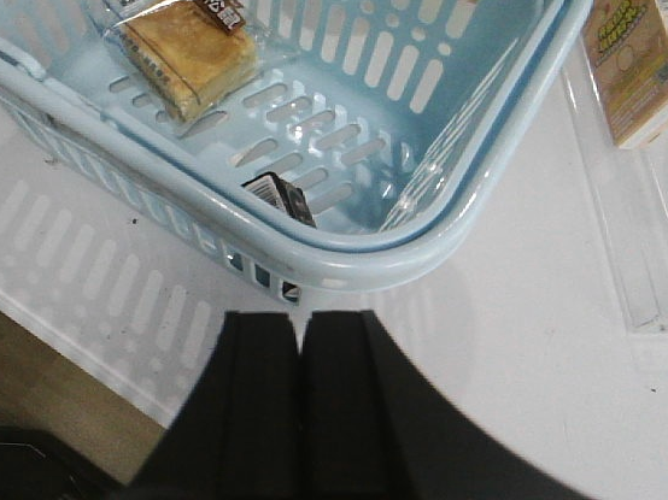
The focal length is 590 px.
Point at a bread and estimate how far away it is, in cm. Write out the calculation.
Location: (194, 63)
Edges: (157, 2), (224, 95)
Size in the image = √((224 − 157)² + (95 − 2)²) = 115 px
True size ≈ 7.8 cm
Depth = focal length × true size ÷ size in the image = 590 × 7.8 ÷ 115 = 40.0 cm
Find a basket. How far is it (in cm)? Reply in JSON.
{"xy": [433, 30], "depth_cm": 37.0}
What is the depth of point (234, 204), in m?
0.217
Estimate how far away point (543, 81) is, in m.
0.251
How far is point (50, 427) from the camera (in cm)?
104.7
